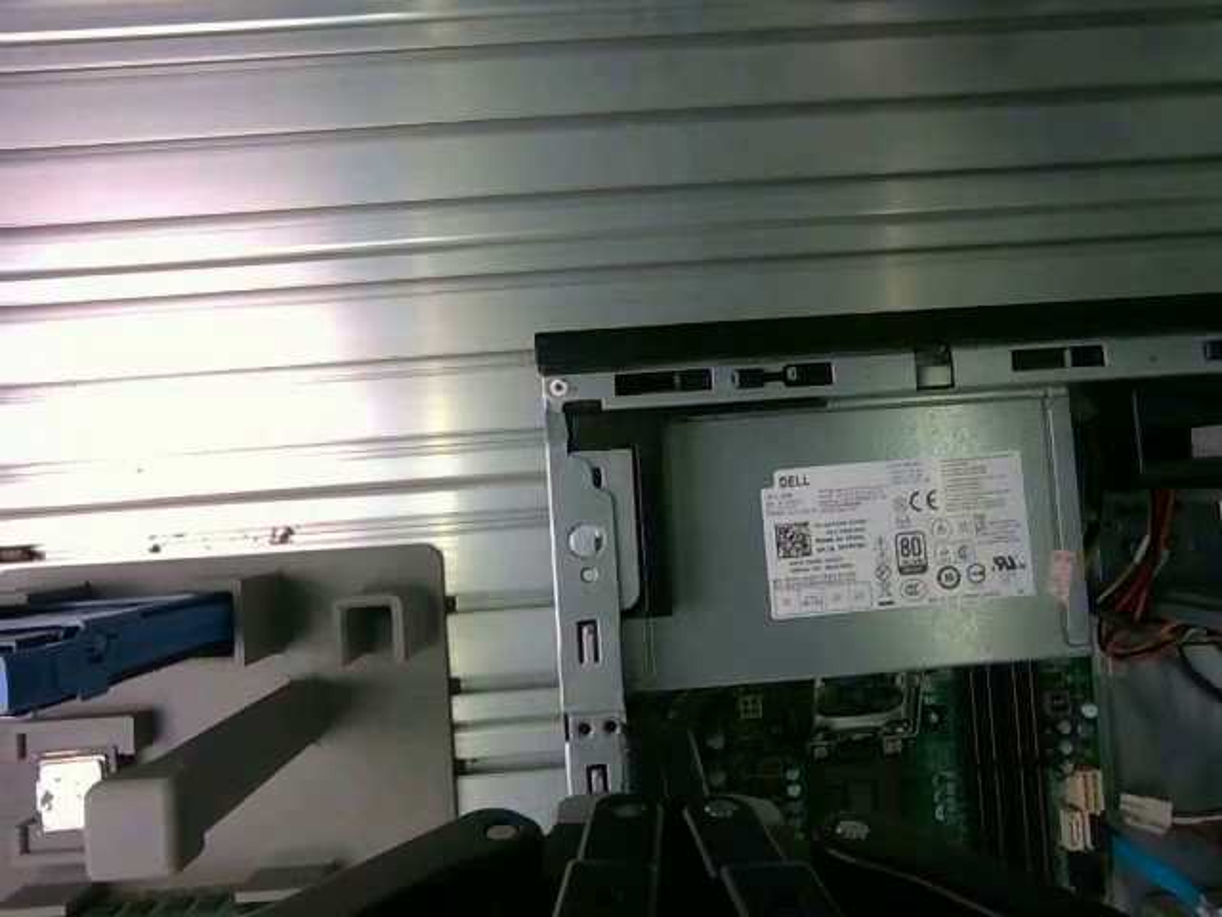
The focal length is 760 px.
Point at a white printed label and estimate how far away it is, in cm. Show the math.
Location: (902, 533)
Endpoints: (767, 545), (1026, 521)
Apparent span = √((1026 - 767)² + (545 - 521)²) = 260 px
True span ≈ 7.6 cm
Distance = focal length · true span / apparent span = 760 · 7.6 / 260 = 22.2 cm
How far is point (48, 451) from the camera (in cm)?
37.3
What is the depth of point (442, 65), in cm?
38.5
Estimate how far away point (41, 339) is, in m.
0.375
